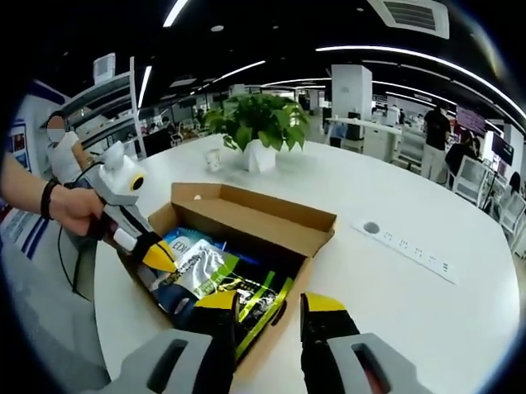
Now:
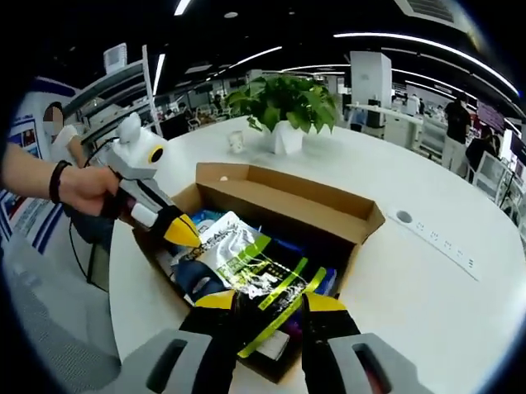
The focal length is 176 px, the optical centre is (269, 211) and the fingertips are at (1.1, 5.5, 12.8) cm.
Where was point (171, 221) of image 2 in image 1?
[149, 247]
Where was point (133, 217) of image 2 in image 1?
[115, 240]
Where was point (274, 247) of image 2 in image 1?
[243, 265]
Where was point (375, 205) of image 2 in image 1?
[336, 218]
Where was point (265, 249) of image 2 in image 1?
[235, 268]
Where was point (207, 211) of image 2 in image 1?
[181, 228]
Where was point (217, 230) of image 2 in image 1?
[190, 255]
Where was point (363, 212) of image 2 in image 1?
[326, 226]
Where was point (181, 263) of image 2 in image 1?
[160, 287]
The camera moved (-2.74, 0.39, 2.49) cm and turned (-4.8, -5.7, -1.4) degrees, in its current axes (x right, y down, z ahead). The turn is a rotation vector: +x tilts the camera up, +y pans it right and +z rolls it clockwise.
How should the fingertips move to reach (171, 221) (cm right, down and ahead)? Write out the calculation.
In image 1: (149, 247)
Lens distortion: too large to triangulate
Depth ≈ 18.7 cm
Right of the camera ≈ -11.7 cm
Down from the camera ≈ 1.3 cm
Offset = (right, down, depth) - fingertips = (-11.7, 1.3, 18.7) - (1.1, 5.5, 12.8) = (-12.8, -4.2, 5.9) cm
Between the fingers? no
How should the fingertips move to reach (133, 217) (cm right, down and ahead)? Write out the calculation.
In image 1: (115, 240)
Lens distortion: too large to triangulate
Depth ≈ 16.0 cm
Right of the camera ≈ -15.8 cm
Down from the camera ≈ 0.7 cm
Offset = (right, down, depth) - fingertips = (-15.8, 0.7, 16.0) - (1.1, 5.5, 12.8) = (-16.9, -4.8, 3.2) cm
Between the fingers? no
